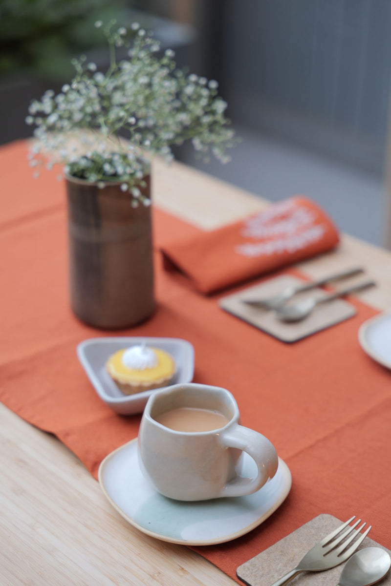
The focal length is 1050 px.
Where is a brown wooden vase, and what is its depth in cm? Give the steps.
Pixel: (109, 255)
Endpoints: (96, 184), (118, 327)
Size in the image = sqrt((118 - 96)^2 + (327 - 184)^2) = 145 px
Actual size: about 14.8 cm
Depth = focal length * actual size / size in the image = 1050 * 14.8 / 145 = 107.2 cm
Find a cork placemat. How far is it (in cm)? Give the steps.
Pixel: (283, 327)
Endpoints: (218, 303), (355, 314)
Size in the image = sqrt((355 - 218)^2 + (314 - 303)^2) = 137 px
Actual size: about 14.6 cm
Depth = focal length * actual size / size in the image = 1050 * 14.6 / 137 = 111.9 cm
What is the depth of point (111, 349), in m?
1.041
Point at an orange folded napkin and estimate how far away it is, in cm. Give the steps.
Pixel: (253, 245)
Endpoints: (167, 269), (331, 222)
Size in the image = sqrt((331 - 167)^2 + (269 - 222)^2) = 171 px
Actual size: about 19.8 cm
Depth = focal length * actual size / size in the image = 1050 * 19.8 / 171 = 121.6 cm
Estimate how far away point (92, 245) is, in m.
1.070
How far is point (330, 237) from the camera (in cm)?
125.2
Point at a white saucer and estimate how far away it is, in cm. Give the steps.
Pixel: (187, 513)
Endpoints: (104, 492), (273, 512)
Size in the image = sqrt((273 - 104)^2 + (512 - 492)^2) = 170 px
Actual size: about 14.1 cm
Depth = focal length * actual size / size in the image = 1050 * 14.1 / 170 = 87.1 cm
